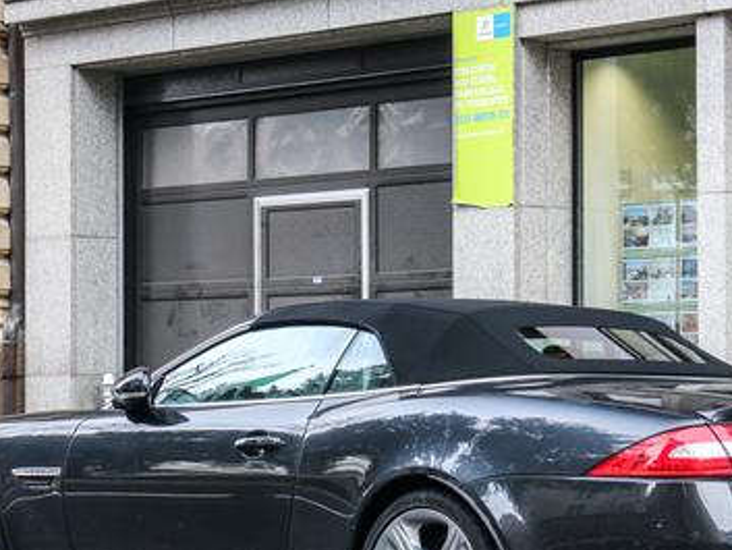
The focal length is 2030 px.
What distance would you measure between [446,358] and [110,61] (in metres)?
10.8

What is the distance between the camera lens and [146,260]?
1813cm

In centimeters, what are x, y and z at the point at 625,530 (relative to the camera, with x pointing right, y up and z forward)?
(80, -79, 622)

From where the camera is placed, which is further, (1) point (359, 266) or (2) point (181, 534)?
(1) point (359, 266)

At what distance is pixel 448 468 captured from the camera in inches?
261

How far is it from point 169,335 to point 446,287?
129 inches

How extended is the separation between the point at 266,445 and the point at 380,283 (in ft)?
29.3

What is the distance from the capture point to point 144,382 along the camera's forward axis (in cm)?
784

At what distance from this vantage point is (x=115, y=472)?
7.88 m

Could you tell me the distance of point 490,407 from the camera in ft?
22.0

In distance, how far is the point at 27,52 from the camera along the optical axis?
18.1 metres

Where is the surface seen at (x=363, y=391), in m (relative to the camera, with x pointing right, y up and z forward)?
(-0.01, -0.42, 7.28)

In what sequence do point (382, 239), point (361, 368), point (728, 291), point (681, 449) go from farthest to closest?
point (382, 239) > point (728, 291) > point (361, 368) > point (681, 449)

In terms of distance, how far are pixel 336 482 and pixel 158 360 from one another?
11.2 m

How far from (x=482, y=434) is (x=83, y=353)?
11.5 meters

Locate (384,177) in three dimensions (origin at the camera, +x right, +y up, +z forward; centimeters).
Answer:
(15, 77, 1614)

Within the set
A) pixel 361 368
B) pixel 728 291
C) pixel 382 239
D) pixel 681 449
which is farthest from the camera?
pixel 382 239

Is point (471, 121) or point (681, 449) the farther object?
point (471, 121)

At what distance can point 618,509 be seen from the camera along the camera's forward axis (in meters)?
6.23

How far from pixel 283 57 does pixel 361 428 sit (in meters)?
10.0

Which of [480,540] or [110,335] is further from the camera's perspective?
[110,335]

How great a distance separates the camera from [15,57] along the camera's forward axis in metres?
18.2

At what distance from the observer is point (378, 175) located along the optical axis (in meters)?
16.2
